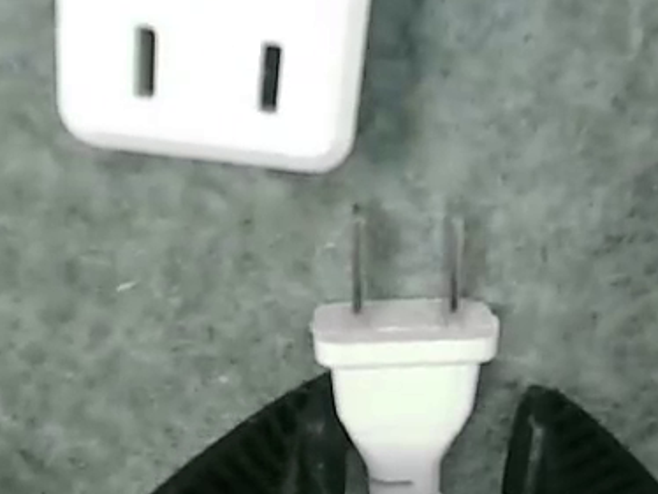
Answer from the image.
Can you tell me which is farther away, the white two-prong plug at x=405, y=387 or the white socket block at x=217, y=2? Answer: the white two-prong plug
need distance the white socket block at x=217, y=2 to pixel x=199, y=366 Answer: 0.053 m
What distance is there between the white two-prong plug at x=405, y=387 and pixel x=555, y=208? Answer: 0.032 m
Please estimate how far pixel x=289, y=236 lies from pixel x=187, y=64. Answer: 0.031 m
